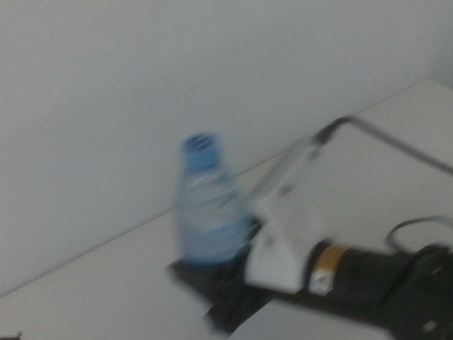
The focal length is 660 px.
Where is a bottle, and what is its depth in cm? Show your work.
Position in the image: (213, 217)
Endpoints: (214, 135), (214, 265)
Apparent span = 265 - 135 = 130 px
True span ≈ 10.7 cm
Depth = focal length · true span / apparent span = 660 · 10.7 / 130 = 54.3 cm
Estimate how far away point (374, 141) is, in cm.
83.8
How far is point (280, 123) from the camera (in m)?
0.803
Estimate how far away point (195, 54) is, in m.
0.665
